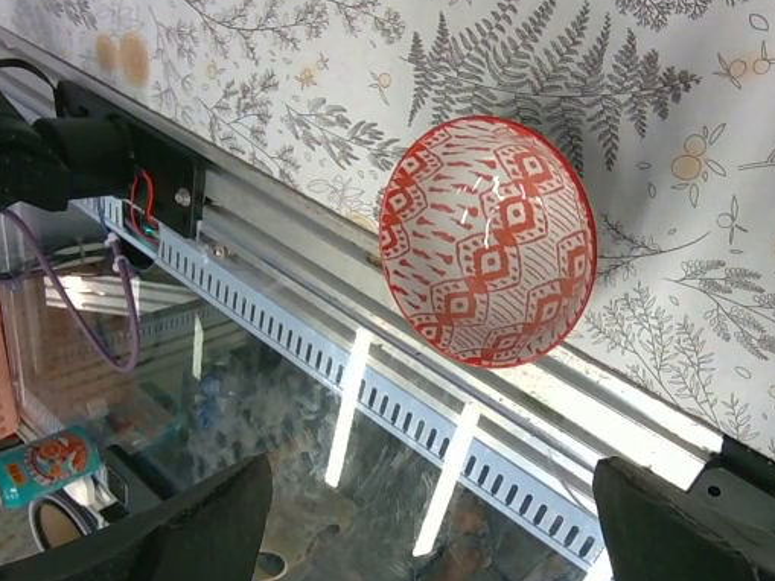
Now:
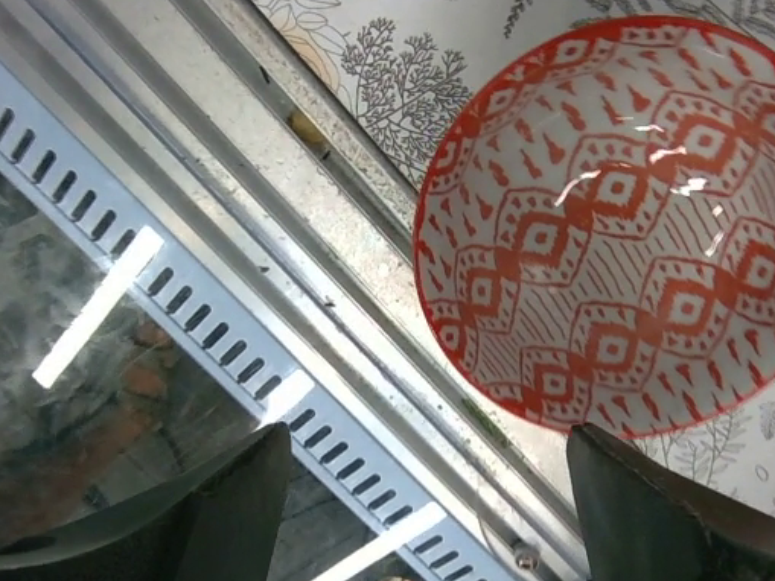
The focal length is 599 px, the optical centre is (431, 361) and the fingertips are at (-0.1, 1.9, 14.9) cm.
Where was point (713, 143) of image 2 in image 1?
[537, 164]
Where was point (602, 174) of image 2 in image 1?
[503, 209]
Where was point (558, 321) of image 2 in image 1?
[517, 307]
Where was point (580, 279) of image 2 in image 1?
[524, 276]
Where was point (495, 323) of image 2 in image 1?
[472, 320]
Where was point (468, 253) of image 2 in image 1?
[443, 286]
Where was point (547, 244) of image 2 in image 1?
[496, 263]
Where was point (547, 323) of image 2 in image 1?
[510, 310]
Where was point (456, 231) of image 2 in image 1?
[424, 275]
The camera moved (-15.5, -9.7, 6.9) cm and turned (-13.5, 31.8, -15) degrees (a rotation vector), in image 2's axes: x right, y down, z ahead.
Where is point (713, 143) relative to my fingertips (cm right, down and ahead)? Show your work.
Same point in image 1: (537, 164)
Lens distortion: small
Corrected for the turn = (537, 164) rotated by (13.5, -31.8, 15) degrees = (266, -28)
Parallax in x = 266 - 713 = -447 px
Pixels from centre = 266 - 431 = -165 px
Depth = (focal length · move right - pixels from centre · move ahead) / parallax = (599 · (-15.5) - (-165) · 6.9) / (-447) = (-9284.5 - (-1138.5)) / (-447) = -8146 / (-447) = 18.2 cm
Right of the camera ≈ 8.7 cm
Down from the camera ≈ -6.7 cm
From the fingertips = (right, down, depth) - fingertips = (8.7, -6.7, 18.2) - (-0.1, 1.9, 14.9) = (8.8, -8.6, 3.3) cm
Between the fingers? no
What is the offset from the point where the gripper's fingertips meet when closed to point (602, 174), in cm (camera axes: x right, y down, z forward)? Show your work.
Same point in image 1: (503, 209)
Lens distortion: small
Corrected for the turn = (503, 209) rotated by (13.5, -31.8, 15) degrees = (213, 5)
Parallax in x = 213 - 602 = -389 px
Pixels from centre = 213 - 431 = -218 px
Depth = (focal length · move right - pixels from centre · move ahead) / parallax = (599 · (-15.5) - (-218) · 6.9) / (-389) = (-9284.5 - (-1504.2)) / (-389) = -7780.3 / (-389) = 20.0 cm
Right of the camera = (x - centre x) · depth / focal length = (602 - 431) · 20.0 / 599 = 5.7 cm
Down from the camera = (y - centre y) · depth / focal length = (174 - 361) · 20.0 / 599 = -6.2 cm
From the fingertips = (right, down, depth) - fingertips = (5.7, -6.2, 20.0) - (-0.1, 1.9, 14.9) = (5.8, -8.1, 5.1) cm
Between the fingers? no
